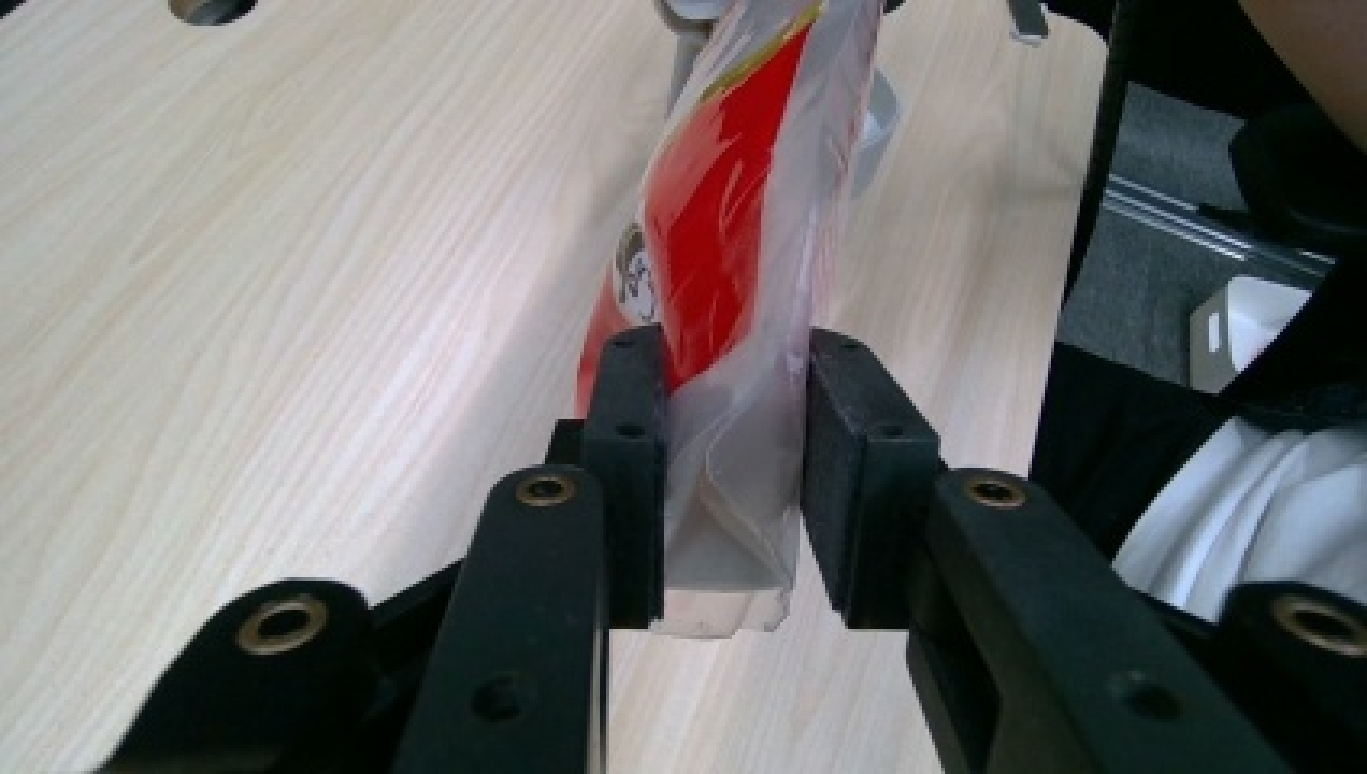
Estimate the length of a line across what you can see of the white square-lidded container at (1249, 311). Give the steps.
Physical size ≈ 19.4 cm
Edges: (1190, 370), (1276, 283)
Apparent size = √((1276 − 1190)² + (370 − 283)²) = 122 px
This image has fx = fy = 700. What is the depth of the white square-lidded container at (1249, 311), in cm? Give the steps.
Distance from the camera = focal length × physical size ÷ apparent size = 700 × 19.4 ÷ 122 = 111.3 cm
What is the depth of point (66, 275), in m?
0.32
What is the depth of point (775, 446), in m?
0.10
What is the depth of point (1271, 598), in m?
0.06
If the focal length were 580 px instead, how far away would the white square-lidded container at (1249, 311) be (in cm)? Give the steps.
Distance from the camera = focal length × physical size ÷ apparent size = 580 × 19.4 ÷ 122 = 92.2 cm
